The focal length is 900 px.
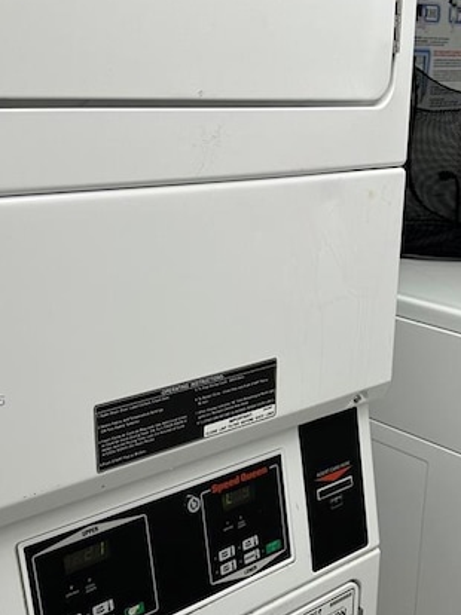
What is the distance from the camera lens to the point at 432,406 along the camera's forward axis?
1591mm

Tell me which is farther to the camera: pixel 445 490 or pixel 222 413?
pixel 445 490

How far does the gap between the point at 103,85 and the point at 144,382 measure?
296mm

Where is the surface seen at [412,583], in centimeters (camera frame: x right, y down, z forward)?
(36, 54, 169)

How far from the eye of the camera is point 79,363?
888 mm

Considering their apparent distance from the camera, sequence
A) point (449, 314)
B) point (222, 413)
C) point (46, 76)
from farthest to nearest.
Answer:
point (449, 314) > point (222, 413) > point (46, 76)

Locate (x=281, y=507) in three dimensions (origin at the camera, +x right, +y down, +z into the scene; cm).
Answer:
(7, 26, 113)

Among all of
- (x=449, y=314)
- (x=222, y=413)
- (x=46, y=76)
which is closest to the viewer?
(x=46, y=76)

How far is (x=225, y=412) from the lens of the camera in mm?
1019

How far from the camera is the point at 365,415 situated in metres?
1.22

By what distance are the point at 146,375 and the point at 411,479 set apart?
870 mm

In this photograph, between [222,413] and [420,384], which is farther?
[420,384]

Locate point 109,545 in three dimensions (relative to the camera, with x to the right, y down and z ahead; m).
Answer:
(-0.13, 0.26, 0.98)

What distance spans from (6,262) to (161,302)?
0.58ft

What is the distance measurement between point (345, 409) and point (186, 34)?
531 mm

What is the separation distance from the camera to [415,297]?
5.31 feet

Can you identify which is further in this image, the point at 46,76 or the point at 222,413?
the point at 222,413

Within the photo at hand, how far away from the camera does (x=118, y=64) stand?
86 cm

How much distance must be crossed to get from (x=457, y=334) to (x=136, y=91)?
85 cm

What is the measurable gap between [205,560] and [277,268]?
14.2 inches

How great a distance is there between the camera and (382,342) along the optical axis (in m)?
1.17

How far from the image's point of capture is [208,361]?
0.99 m

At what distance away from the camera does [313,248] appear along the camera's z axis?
1.05 meters
